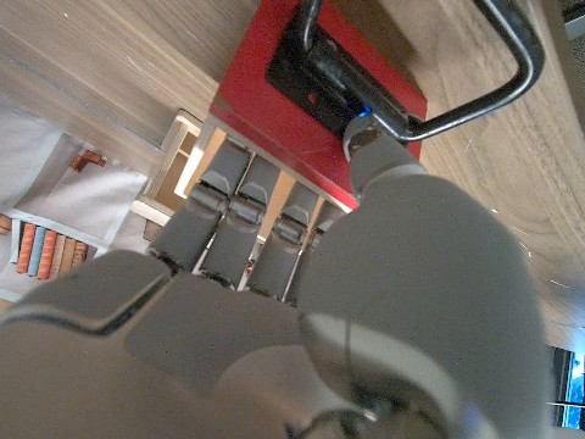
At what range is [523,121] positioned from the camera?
17.1 centimetres

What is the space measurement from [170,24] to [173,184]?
0.501 ft

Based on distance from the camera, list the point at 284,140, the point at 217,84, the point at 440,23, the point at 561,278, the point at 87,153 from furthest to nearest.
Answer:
the point at 87,153 > the point at 561,278 > the point at 217,84 > the point at 440,23 > the point at 284,140

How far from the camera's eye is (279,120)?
0.113m

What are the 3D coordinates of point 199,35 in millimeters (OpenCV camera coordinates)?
(-70, -126, 202)

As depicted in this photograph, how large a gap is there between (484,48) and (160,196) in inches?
11.49

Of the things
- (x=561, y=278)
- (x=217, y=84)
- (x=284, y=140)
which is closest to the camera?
(x=284, y=140)

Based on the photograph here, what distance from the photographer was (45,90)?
41.8 cm

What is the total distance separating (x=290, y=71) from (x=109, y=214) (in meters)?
0.689

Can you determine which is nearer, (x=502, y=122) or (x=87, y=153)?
(x=502, y=122)

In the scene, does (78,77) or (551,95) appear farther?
(78,77)

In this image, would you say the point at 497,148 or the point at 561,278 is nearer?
the point at 497,148

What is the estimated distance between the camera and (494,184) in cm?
22.9

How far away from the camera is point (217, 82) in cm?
24.2

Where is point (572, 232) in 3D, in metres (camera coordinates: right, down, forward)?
(0.238, 0.011, 0.246)

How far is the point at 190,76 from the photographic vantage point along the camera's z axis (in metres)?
0.248

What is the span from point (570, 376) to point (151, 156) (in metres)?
2.049

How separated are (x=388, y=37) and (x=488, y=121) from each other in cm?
8.3

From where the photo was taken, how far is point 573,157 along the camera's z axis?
181mm

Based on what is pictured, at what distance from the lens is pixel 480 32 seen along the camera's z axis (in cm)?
13.6

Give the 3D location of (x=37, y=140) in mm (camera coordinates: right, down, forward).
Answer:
(-560, -158, 566)

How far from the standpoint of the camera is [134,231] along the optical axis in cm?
66.7

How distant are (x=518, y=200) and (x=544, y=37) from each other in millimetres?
145
